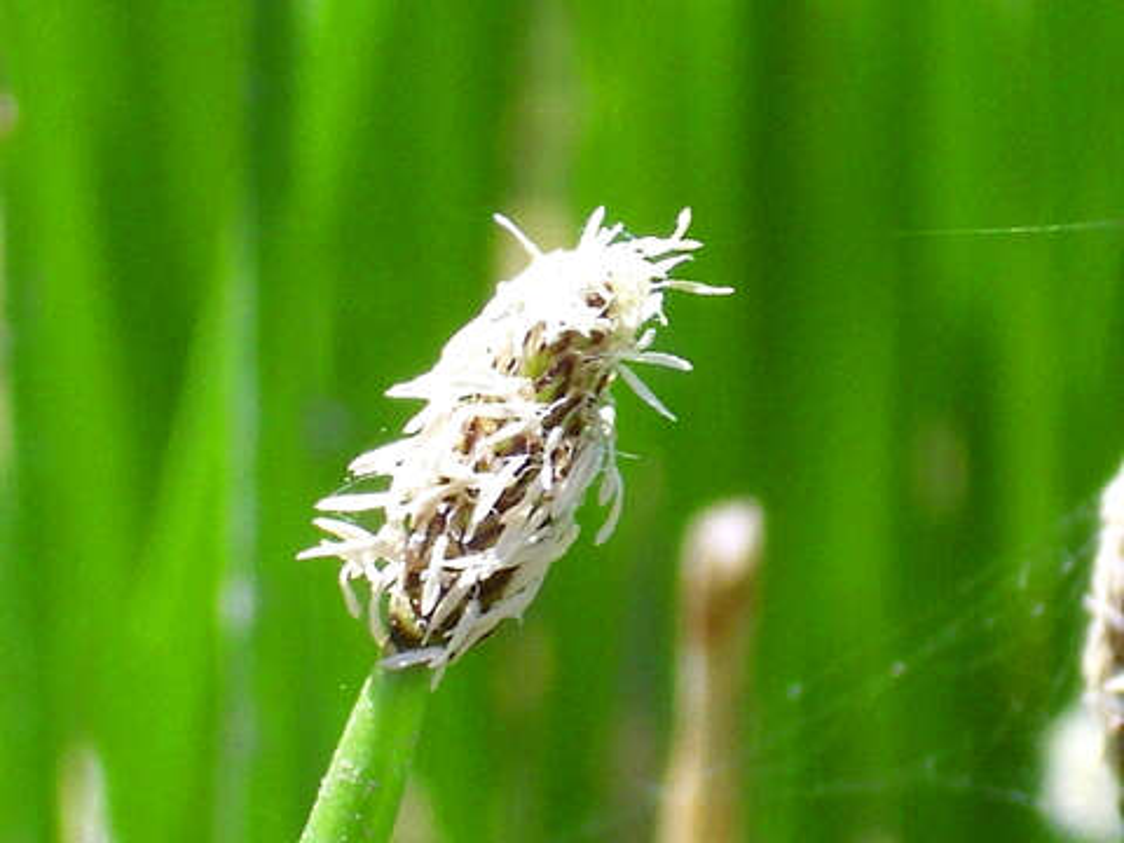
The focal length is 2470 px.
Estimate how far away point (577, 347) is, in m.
0.069
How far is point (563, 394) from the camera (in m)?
0.070
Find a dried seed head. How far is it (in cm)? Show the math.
Pixel: (506, 443)
Endpoints: (385, 663), (680, 214)
Size in the image = √((680 - 385)² + (663 - 214)²) = 537 px
Actual size ≈ 1.5 cm
Distance = focal length × actual size / size in the image = 2470 × 1.5 / 537 = 6.9 cm
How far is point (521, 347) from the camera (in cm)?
7.0
